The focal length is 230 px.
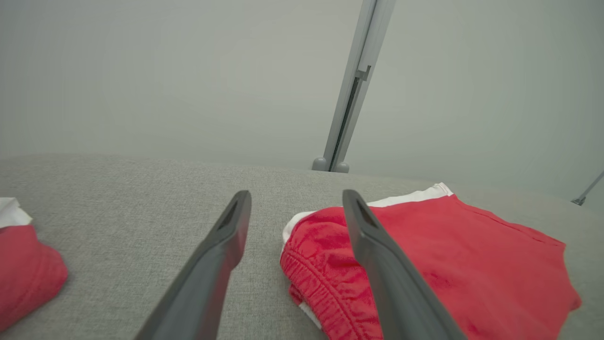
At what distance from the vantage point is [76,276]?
0.500 ft

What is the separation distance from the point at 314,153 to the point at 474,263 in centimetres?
50.8

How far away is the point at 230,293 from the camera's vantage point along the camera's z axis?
163 millimetres

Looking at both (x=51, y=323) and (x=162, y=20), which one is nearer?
(x=51, y=323)

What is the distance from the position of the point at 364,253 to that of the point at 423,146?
2.318ft

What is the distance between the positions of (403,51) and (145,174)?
590 mm

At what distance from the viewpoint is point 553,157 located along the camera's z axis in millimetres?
761

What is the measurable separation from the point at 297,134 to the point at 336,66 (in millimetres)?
195

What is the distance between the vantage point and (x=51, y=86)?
49.3 centimetres

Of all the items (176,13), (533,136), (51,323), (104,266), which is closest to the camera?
(51,323)

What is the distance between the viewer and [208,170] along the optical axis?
1.022ft

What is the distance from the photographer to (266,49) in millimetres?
518

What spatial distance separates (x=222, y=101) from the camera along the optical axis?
56.8cm

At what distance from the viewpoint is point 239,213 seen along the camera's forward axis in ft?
0.29

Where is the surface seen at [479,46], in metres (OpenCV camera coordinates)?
(0.436, -0.332, 0.552)

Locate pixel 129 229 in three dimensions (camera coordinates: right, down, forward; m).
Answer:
(-0.150, 0.042, 0.195)

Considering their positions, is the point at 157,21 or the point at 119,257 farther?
the point at 157,21

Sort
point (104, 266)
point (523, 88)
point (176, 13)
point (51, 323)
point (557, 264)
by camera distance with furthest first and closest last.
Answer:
point (523, 88) → point (176, 13) → point (557, 264) → point (104, 266) → point (51, 323)

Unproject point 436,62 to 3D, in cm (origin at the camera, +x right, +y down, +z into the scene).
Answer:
(33.2, -29.4, 56.4)

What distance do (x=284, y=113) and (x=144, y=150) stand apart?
0.39 m

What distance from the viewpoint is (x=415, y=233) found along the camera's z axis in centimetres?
24.3

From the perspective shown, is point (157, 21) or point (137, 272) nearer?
point (137, 272)

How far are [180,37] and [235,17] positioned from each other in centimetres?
12.7
